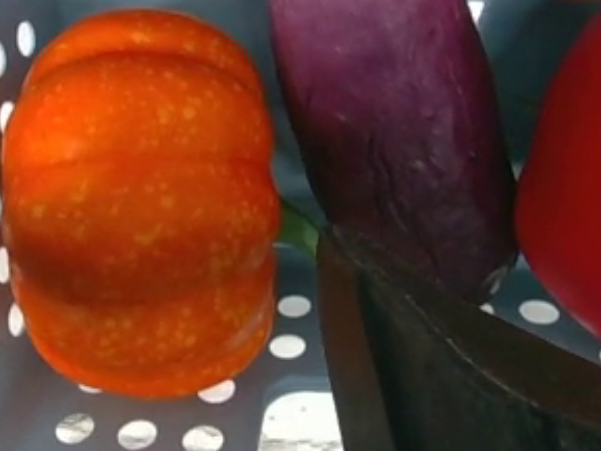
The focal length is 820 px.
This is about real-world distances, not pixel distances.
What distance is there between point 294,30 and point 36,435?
10.5 cm

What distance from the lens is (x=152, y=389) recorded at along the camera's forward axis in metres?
0.166

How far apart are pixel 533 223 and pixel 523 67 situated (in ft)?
0.167

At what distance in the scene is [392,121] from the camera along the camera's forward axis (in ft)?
0.528

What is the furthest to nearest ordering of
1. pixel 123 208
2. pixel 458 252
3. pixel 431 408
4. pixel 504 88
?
pixel 504 88
pixel 458 252
pixel 123 208
pixel 431 408

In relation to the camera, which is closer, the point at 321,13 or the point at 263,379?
the point at 321,13

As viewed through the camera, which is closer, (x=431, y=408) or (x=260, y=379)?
(x=431, y=408)

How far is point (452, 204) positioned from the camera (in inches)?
6.84

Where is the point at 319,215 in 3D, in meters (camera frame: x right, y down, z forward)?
(0.005, -0.003, 0.223)

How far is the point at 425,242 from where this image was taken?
179 millimetres

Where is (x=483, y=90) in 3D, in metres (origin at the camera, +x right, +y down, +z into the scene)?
(0.036, -0.027, 0.168)

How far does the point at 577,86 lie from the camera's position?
6.24 inches

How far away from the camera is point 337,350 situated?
14.0 cm

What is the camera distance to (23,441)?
0.583ft

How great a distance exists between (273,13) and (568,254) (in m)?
0.071

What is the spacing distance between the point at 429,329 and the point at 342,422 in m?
0.046

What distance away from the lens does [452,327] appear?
0.100 metres

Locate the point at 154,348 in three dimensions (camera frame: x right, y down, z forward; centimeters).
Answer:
(-2.7, 2.3, 15.3)

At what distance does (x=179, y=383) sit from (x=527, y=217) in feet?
0.251

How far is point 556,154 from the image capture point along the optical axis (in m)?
0.161

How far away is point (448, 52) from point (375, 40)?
0.015 metres

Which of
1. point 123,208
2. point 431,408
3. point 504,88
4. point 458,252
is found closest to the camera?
point 431,408

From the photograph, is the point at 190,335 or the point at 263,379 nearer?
the point at 190,335
